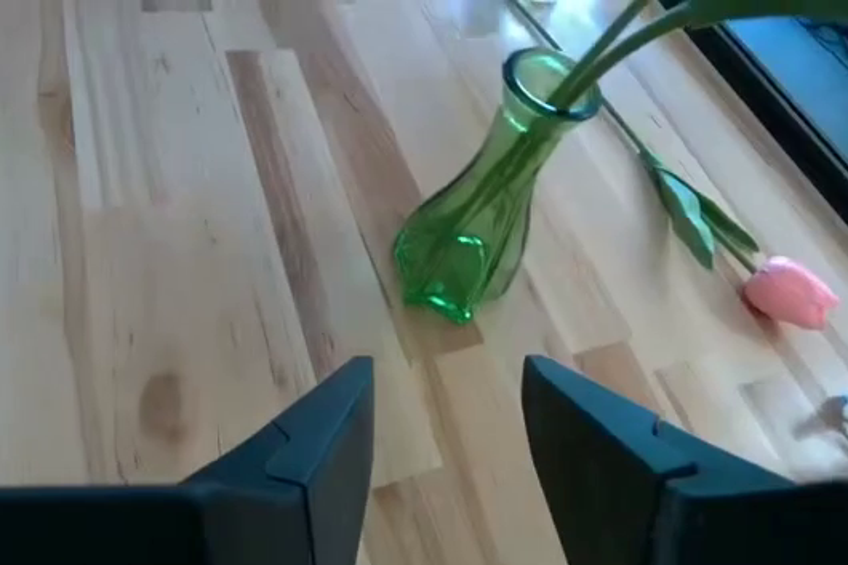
* **the green vase at [469, 240] offset from the jaw tips along pointing direction:** 5.1 inches.
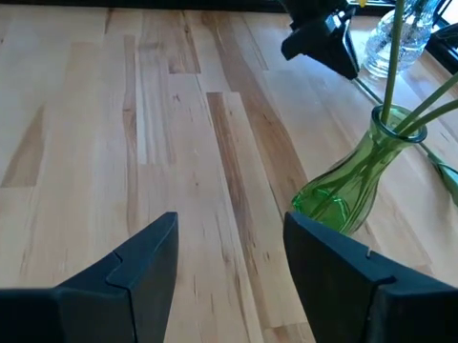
* **the green vase at [343, 186] offset from the jaw tips along pointing direction:** 5.2 inches.
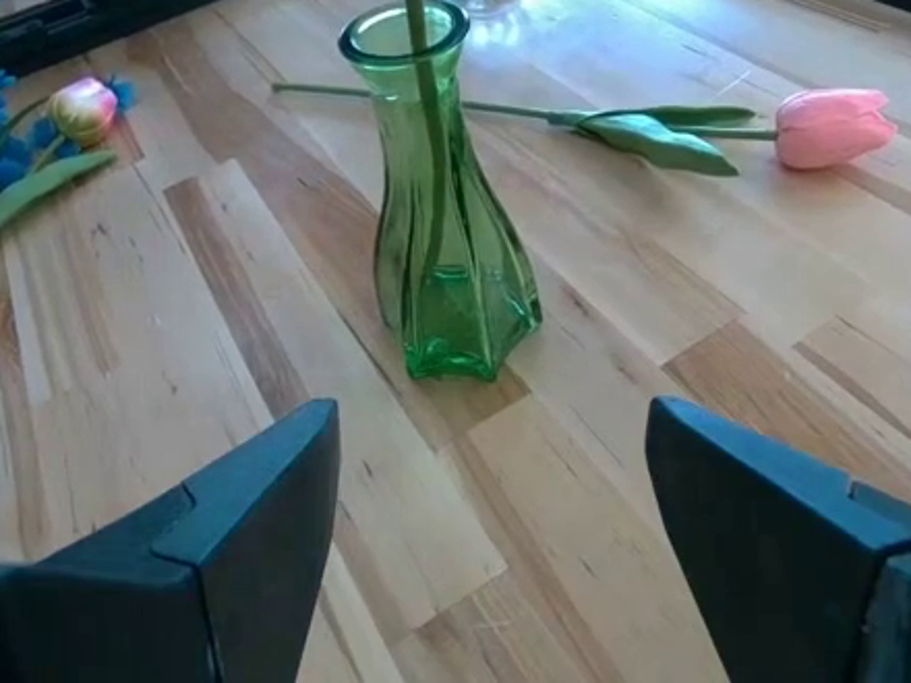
* **the green vase at [437, 208] offset from the jaw tips along pointing direction:** 4.7 inches.
